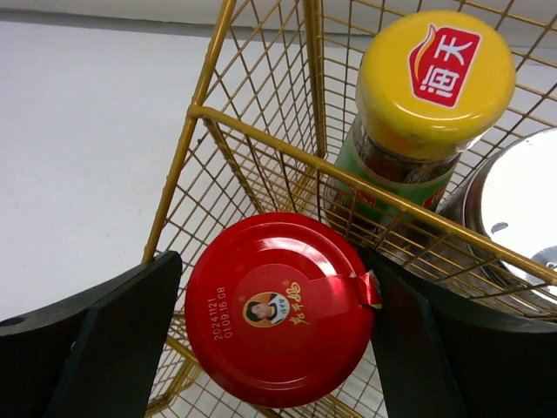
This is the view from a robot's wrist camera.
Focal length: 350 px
Give a pixel on the red-lidded jar, and its distance along the optical axis in inches. If it isn't there, say "n/a". Answer: (278,308), 4.5 in
What's the range from the camera to the yellow-capped jar? If it isn't there, say "n/a". Answer: About 2.8 in from the camera.
